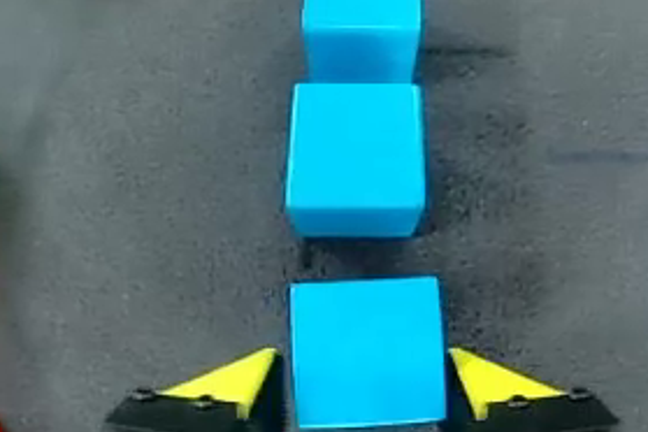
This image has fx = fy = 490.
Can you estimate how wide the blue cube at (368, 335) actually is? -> around 3.0 centimeters
